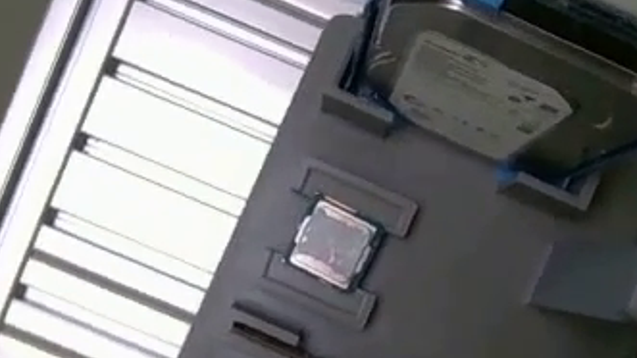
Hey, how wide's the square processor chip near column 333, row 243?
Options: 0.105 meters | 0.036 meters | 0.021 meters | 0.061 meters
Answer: 0.036 meters
